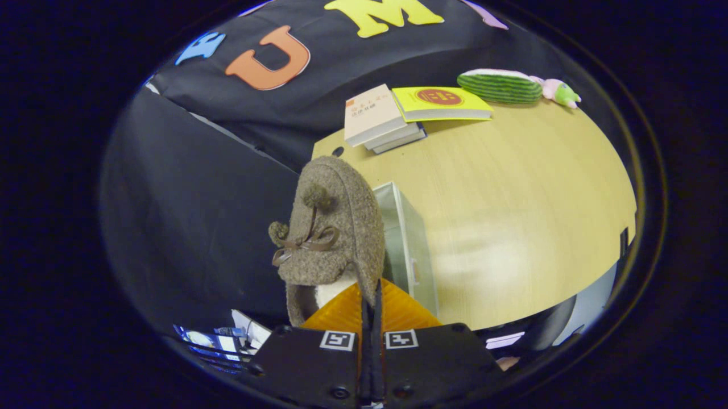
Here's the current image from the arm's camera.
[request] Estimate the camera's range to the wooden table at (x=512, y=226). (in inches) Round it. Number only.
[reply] 12
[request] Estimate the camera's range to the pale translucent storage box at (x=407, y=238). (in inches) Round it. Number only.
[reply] 9
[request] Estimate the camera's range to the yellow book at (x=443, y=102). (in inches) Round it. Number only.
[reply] 16
